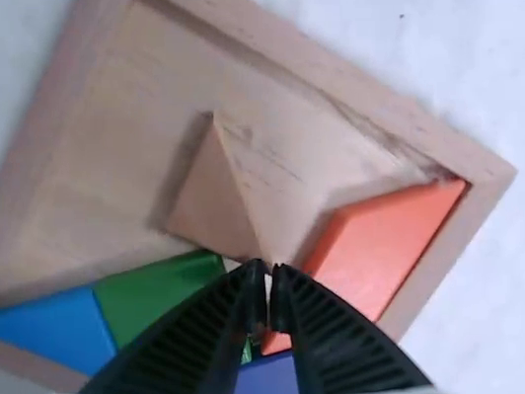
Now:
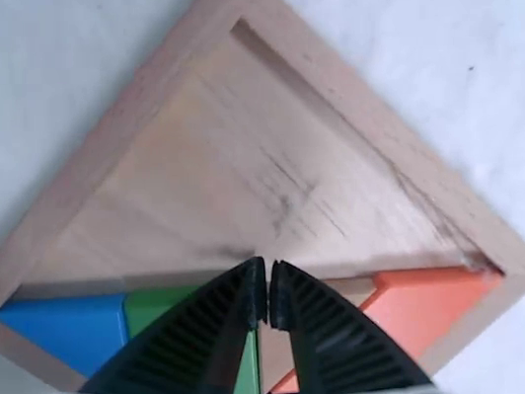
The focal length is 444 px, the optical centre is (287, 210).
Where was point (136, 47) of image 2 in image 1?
[46, 34]
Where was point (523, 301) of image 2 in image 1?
[499, 209]
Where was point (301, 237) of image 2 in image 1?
[255, 189]
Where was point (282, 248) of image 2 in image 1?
[241, 205]
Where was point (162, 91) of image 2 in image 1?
[79, 71]
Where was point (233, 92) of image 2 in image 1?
[150, 57]
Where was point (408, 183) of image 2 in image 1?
[348, 111]
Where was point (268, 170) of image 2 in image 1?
[206, 128]
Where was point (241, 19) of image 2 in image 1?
out of view
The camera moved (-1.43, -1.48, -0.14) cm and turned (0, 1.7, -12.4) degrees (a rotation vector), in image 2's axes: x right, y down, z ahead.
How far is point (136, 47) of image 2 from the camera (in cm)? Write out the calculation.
Match in image 1: (46, 34)
Lens distortion: small
With the camera's turn undone = (46, 34) rotated by (0, -1.7, 12.4) degrees = (73, -19)
Disparity in y = -19 - 47 = -66 px
Pixels from centre = -19 - 210 = -229 px
Depth = (focal length * move down - pixels from centre * move ahead) / disparity = (444 * (-1.48) - (-229) * (-0.14)) / (-66) = (-657.12 - 32.06) / (-66) = -689.18 / (-66) = 10.4 cm
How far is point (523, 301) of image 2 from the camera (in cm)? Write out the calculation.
Match in image 1: (499, 209)
Lens distortion: small
With the camera's turn undone = (499, 209) rotated by (0, -1.7, 12.4) degrees = (478, 253)
Disparity in y = 253 - 301 = -48 px
Pixels from centre = 253 - 210 = 43 px
Depth = (focal length * move down - pixels from centre * move ahead) / disparity = (444 * (-1.48) - 43 * (-0.14)) / (-48) = (-657.12 - (-6.02)) / (-48) = -651.1 / (-48) = 13.6 cm
